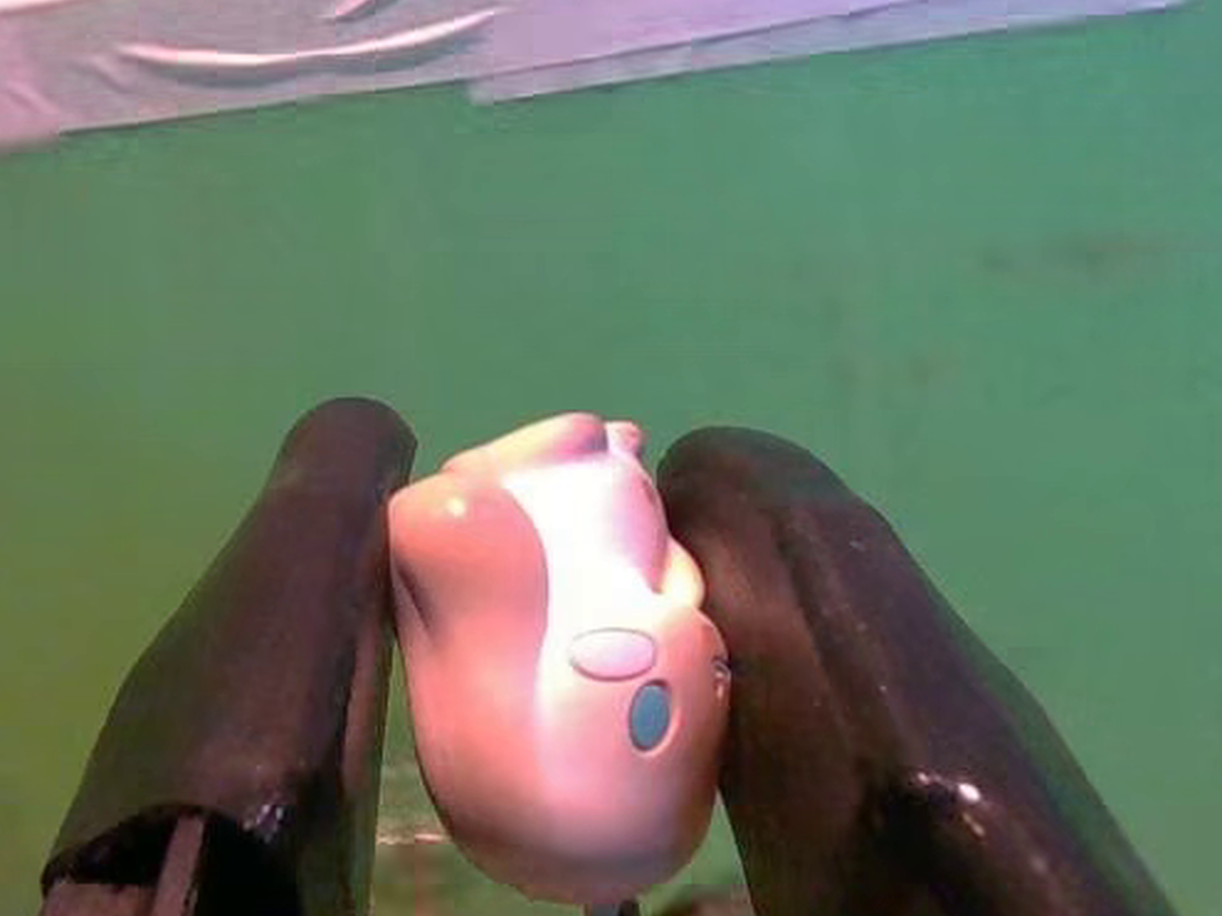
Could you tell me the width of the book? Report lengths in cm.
I can't answer that: there isn't a book in the photo.

Give a pixel on the pale pink glossy animal-shaped fob, and its distance along the optical axis in cm.
[554, 702], 7.0cm

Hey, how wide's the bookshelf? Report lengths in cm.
I can't see the bookshelf here.

